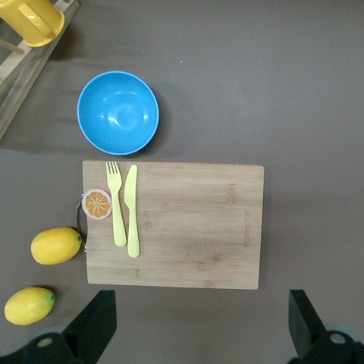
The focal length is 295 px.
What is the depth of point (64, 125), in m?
0.535
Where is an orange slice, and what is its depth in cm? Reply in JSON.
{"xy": [96, 205], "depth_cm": 53.7}
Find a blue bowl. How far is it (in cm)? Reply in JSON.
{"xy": [118, 112], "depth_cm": 51.7}
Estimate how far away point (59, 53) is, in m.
0.518
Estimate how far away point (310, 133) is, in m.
0.533
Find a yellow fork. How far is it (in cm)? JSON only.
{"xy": [117, 205], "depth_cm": 53.5}
